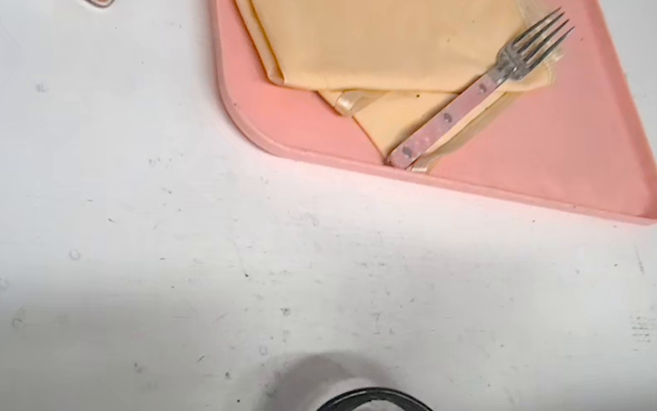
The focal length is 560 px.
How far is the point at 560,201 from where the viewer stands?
1.322 ft

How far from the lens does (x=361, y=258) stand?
286 millimetres

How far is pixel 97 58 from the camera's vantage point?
25.2 cm

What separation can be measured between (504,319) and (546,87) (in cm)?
20.4

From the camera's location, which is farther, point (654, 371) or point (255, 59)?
point (654, 371)

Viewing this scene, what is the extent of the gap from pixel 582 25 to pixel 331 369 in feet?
1.378

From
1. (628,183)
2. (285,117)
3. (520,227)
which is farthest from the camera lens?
(628,183)

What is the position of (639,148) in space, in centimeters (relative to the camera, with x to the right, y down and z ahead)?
(25.3, -3.9, 49.2)

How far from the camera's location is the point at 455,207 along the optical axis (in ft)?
1.133

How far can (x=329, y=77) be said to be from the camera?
302mm

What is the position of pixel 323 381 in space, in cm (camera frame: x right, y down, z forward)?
(-0.3, 7.4, 24.2)

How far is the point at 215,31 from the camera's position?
0.285m

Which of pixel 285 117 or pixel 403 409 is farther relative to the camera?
pixel 285 117

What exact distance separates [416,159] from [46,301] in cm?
20.6

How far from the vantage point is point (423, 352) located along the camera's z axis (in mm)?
282

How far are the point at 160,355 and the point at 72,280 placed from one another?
0.139 ft

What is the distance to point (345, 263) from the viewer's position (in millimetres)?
279

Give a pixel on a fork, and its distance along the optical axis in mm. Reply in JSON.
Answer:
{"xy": [488, 85], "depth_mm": 387}
